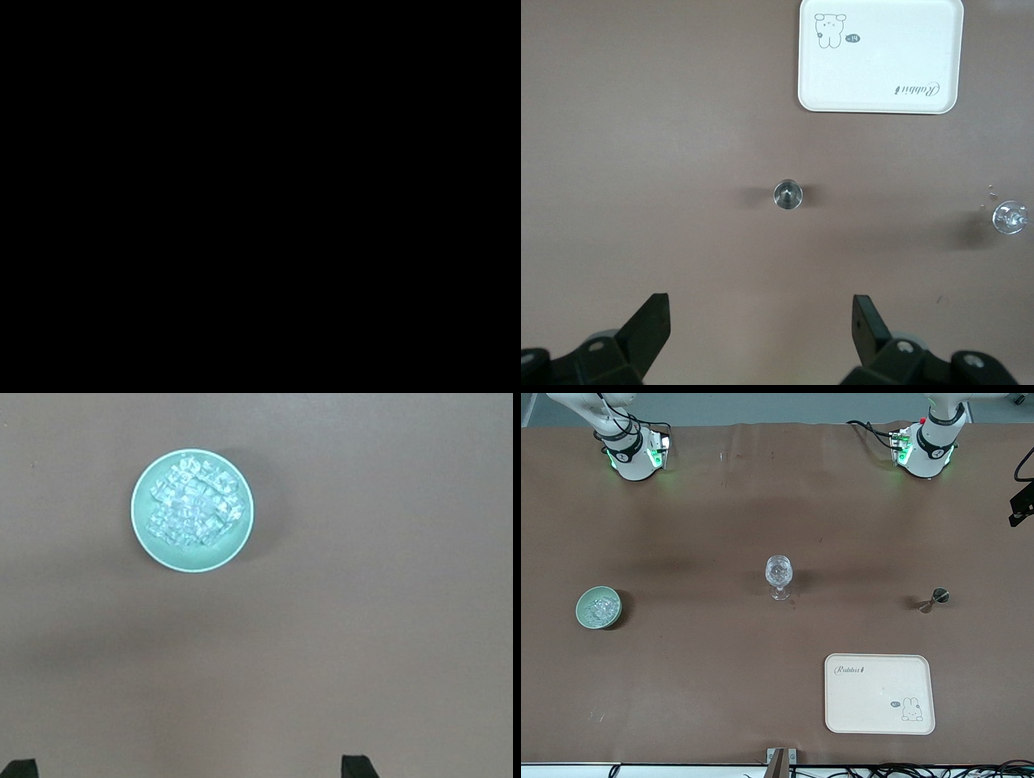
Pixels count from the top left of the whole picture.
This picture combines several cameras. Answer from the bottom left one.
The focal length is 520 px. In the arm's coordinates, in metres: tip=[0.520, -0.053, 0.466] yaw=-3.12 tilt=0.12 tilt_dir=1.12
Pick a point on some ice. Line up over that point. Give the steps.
Ice: at (191, 506)
Going straight down, the gripper lands at: (231, 548)
Offset right in the image ≈ -0.046 m
Offset up in the image ≈ 0.045 m
Image right, in the arm's axes = (cos(yaw), sin(yaw)) = (cos(-3.12), sin(-3.12)) = (-1.000, -0.022)
Image up, in the arm's axes = (-sin(yaw), cos(yaw)) = (0.022, -1.000)
Move = offset right × image right + offset up × image up = -0.046 × (-1.000, -0.022) + 0.045 × (0.022, -1.000) = (0.047, -0.044) m
New position = tip + move = (0.520, -0.053) + (0.047, -0.044) = (0.567, -0.097) m
Distance to move = √(0.047² + (-0.044)²) = 0.064 m
Lined up before the move (within 0.02 m)? 0.064 ≥ 0.02, so no
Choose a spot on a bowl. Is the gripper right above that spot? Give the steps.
Bowl: at (146, 532)
Going straight down, the gripper lands at: (231, 548)
Offset right in the image ≈ -0.097 m
Offset up in the image ≈ 0.017 m
Image right, in the arm's axes = (cos(yaw), sin(yaw)) = (cos(-3.12), sin(-3.12)) = (-1.000, -0.022)
Image up, in the arm's axes = (-sin(yaw), cos(yaw)) = (0.022, -1.000)
Move = offset right × image right + offset up × image up = -0.097 × (-1.000, -0.022) + 0.017 × (0.022, -1.000) = (0.097, -0.015) m
New position = tip + move = (0.520, -0.053) + (0.097, -0.015) = (0.617, -0.068) m
Distance to move = √(0.097² + (-0.015)²) = 0.098 m
Lined up (within 0.02 m)? 0.098 ≥ 0.02, so no
